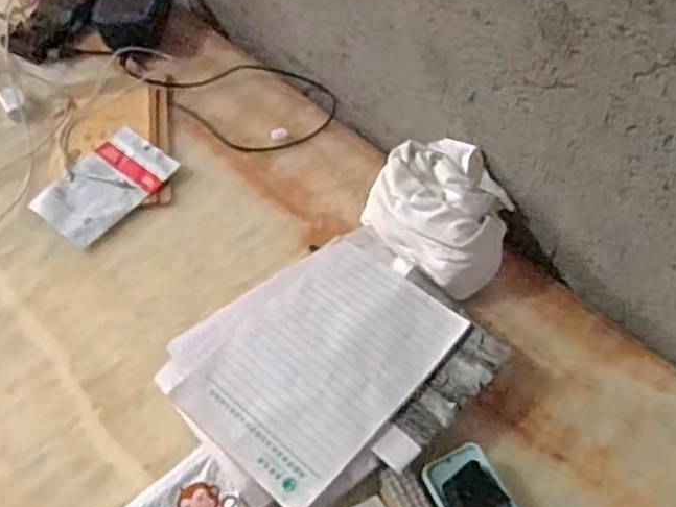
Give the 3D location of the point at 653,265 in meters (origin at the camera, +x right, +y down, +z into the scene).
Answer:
(0.314, 0.012, 0.736)

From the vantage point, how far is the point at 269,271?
2.881ft

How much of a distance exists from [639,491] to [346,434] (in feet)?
0.940

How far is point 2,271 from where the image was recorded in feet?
2.958

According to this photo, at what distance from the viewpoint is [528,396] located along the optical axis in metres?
0.777

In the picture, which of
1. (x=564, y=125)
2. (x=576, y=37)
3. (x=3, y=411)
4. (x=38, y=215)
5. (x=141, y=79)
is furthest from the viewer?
(x=141, y=79)

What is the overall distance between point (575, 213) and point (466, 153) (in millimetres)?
138

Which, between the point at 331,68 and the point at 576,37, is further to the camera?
the point at 331,68

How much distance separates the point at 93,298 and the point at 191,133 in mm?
267

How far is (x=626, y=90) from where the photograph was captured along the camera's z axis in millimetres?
625

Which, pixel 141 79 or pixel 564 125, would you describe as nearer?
pixel 564 125

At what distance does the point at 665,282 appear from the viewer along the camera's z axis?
2.418 feet

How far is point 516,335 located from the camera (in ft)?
2.661

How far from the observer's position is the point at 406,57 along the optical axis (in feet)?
2.781

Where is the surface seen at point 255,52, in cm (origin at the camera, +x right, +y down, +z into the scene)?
(-12.3, -30.0, 110.0)

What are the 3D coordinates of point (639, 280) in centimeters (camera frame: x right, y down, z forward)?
(31.0, 2.7, 76.1)

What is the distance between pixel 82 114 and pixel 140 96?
3.35 inches

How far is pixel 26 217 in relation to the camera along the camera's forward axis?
943 millimetres

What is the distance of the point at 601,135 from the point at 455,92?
18.4 centimetres

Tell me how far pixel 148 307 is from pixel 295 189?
0.780 ft

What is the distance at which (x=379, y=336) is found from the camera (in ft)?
2.510

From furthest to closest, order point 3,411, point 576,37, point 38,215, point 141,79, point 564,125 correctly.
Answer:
1. point 141,79
2. point 38,215
3. point 3,411
4. point 564,125
5. point 576,37
